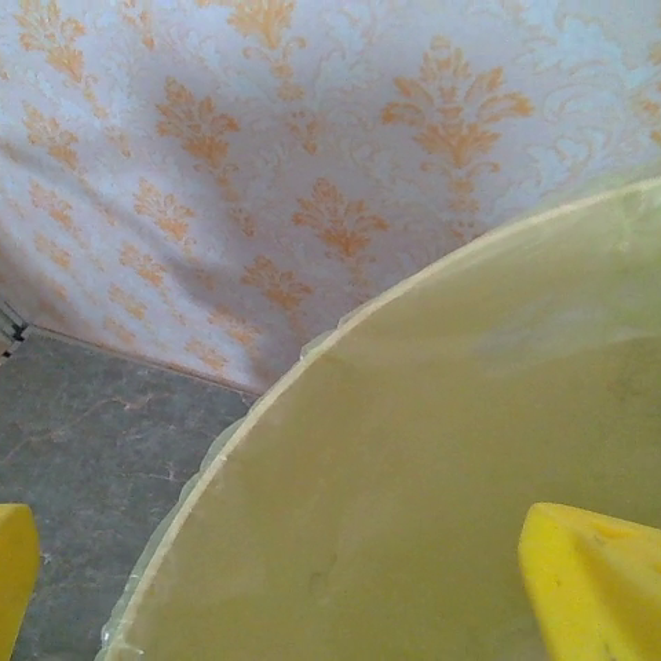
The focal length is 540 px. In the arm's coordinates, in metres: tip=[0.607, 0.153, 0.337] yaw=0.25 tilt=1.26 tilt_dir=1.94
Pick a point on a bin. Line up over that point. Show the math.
Bin: pixel (382, 324)
Going straight down, the gripper lands: below the image
Gap right in the image: about 0.023 m
Gap up in the image: about 0.055 m
Image right, in the arm's axes = (cos(yaw), sin(yaw)) = (cos(0.25), sin(0.25)) = (0.969, 0.247)
Image up, in the arm's axes = (-sin(yaw), cos(yaw)) = (-0.247, 0.969)
Move = gap right * image right + gap up * image up = 0.023 * (0.969, 0.247) + 0.055 * (-0.247, 0.969) = (0.009, 0.059) m
Goal = tip + move = (0.607, 0.153) + (0.009, 0.059) = (0.616, 0.212) m
Distance to move = sqrt(0.009^2 + 0.059^2) = 0.060 m
Already lined up (within 0.02 m)? 0.060 >= 0.02, so no
